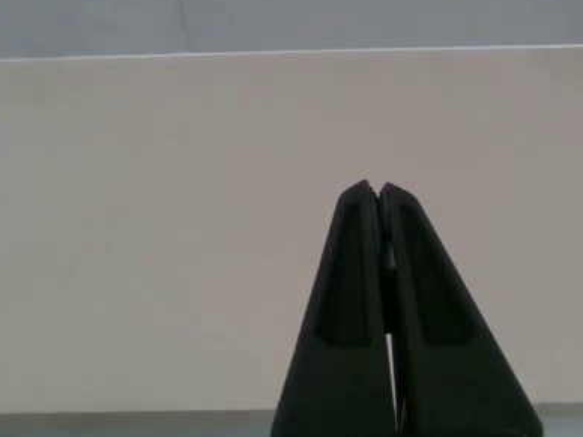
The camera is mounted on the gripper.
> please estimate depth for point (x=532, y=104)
Depth: 22.5 inches.
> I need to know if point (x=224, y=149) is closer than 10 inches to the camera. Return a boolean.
False
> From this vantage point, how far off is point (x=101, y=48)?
About 30.9 inches.
